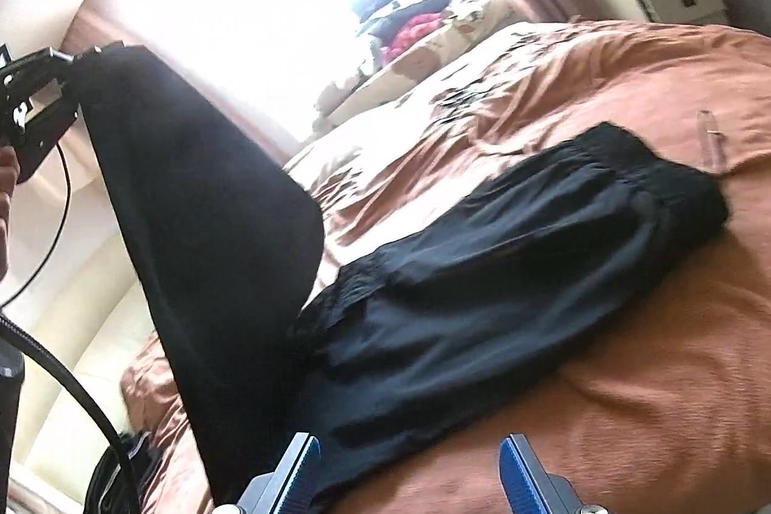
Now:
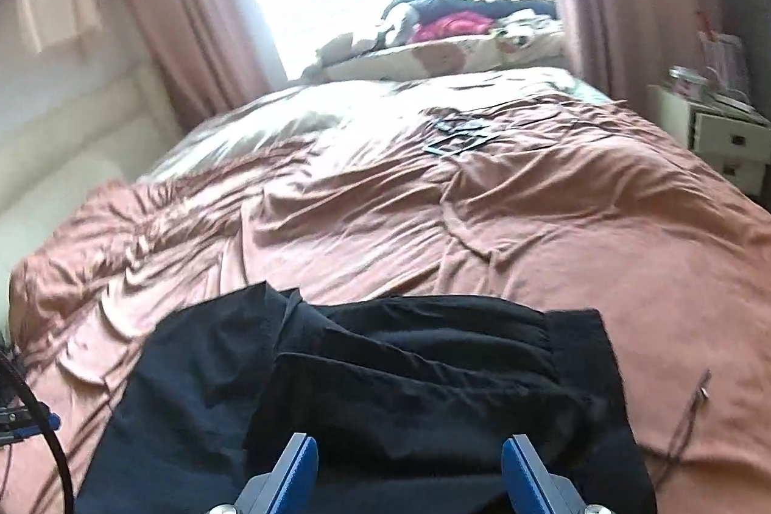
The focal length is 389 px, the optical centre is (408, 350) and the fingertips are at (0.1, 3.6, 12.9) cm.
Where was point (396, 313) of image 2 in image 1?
[472, 204]
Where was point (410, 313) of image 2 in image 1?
[483, 198]
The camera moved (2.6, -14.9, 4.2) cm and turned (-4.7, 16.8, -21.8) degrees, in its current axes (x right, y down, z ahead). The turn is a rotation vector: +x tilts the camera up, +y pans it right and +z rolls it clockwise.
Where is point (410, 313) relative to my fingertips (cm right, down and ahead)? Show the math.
Match in image 1: (483, 198)
Lens distortion: too large to triangulate
Depth by eye ~ 35.5 cm
Right of the camera = (x - centre x) * depth / focal length = (410 - 408) * 35.5 / 389 = 0.2 cm
Down from the camera = (y - centre y) * depth / focal length = (313 - 350) * 35.5 / 389 = -3.4 cm
From the fingertips = (right, down, depth) - fingertips = (0.2, -3.4, 35.5) - (0.1, 3.6, 12.9) = (0.1, -7.0, 22.6) cm
Would closing now pinch that exact spot? no
